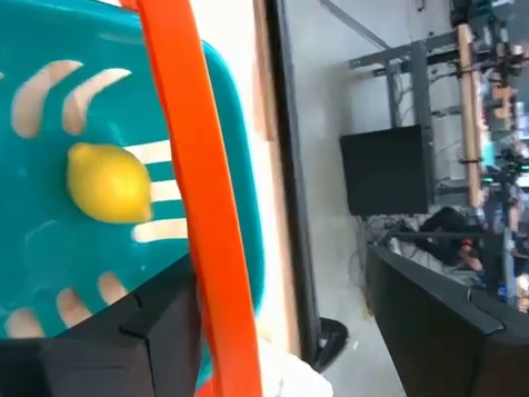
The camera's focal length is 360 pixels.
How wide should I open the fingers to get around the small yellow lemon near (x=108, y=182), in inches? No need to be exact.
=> 2 inches
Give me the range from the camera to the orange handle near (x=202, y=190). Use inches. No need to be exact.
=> 3 inches
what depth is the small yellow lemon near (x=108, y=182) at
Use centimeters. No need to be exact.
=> 19 centimeters
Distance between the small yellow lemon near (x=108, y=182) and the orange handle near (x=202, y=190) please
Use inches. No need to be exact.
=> 5 inches
